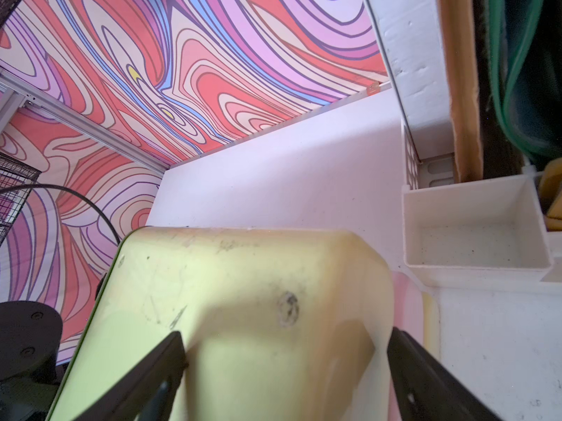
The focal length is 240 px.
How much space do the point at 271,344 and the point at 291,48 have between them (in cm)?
43.2

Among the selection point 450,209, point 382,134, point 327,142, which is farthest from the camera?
point 327,142

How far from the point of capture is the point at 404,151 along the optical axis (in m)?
0.223

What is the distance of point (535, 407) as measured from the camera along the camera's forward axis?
6.92 inches

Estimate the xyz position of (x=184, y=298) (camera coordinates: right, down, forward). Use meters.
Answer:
(-0.043, 0.037, 0.108)

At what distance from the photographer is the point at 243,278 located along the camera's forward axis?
0.093 meters

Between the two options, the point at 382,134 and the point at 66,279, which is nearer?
the point at 382,134

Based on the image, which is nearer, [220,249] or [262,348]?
[262,348]

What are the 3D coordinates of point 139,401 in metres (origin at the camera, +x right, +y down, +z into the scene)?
(-0.040, 0.051, 0.069)

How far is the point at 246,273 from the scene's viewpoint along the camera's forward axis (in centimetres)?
9.3

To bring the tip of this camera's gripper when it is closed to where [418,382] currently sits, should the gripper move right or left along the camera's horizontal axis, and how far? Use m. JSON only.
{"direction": "right", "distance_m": 0.039}

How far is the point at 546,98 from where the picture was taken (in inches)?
5.38

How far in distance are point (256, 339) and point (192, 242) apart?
0.058 m

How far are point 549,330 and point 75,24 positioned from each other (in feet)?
2.577

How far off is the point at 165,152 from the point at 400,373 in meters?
0.854

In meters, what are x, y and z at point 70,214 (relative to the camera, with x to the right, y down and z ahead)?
(-0.591, 0.010, 0.694)

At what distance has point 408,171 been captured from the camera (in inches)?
8.95

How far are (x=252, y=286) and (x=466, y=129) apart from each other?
15.7cm

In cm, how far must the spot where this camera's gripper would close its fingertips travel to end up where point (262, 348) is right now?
2.1

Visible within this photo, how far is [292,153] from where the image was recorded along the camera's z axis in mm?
466

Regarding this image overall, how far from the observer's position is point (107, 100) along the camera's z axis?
0.631m

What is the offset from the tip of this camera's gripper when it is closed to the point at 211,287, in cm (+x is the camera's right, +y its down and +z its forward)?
(-3.4, -2.0, 0.6)

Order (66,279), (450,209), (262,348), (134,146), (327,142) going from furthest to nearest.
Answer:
(134,146)
(66,279)
(327,142)
(450,209)
(262,348)

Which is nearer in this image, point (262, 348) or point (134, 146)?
point (262, 348)

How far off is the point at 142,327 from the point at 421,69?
0.253 meters

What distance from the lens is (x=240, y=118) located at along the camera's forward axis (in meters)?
0.567

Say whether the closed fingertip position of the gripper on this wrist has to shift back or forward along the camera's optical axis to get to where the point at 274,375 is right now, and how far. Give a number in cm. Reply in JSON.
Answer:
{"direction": "back", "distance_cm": 2.1}
